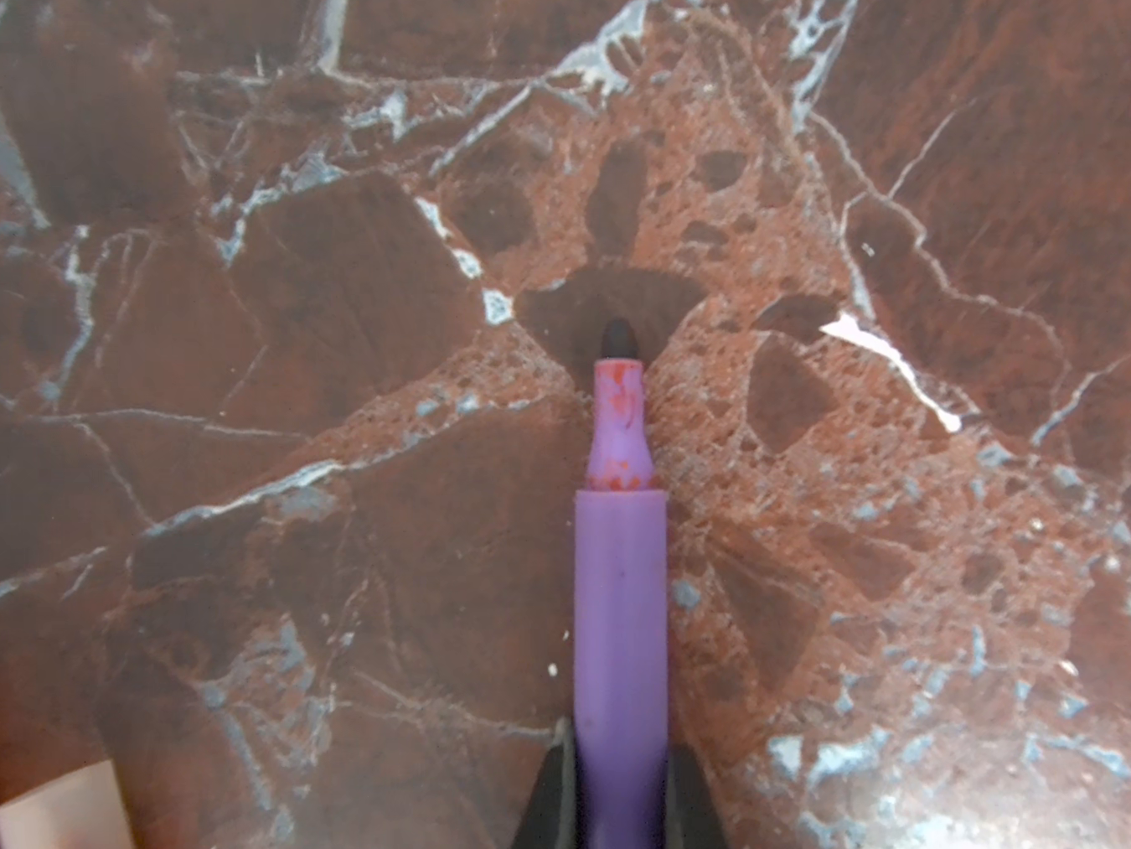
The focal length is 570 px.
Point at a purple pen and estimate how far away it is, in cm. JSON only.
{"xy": [619, 676], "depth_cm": 8.4}
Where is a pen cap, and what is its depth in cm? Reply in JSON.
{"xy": [66, 844], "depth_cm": 10.1}
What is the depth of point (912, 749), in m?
0.094
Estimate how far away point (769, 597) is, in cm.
9.7
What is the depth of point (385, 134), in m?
0.106
